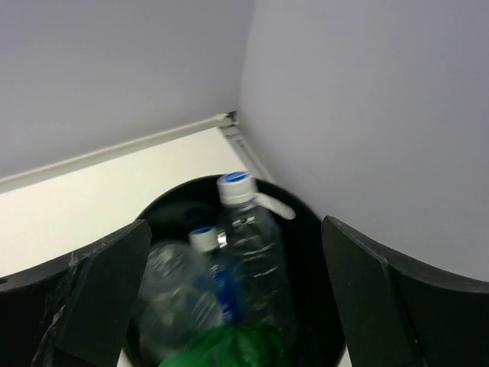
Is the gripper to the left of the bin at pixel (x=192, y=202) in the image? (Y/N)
N
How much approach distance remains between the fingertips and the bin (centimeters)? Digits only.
9.5
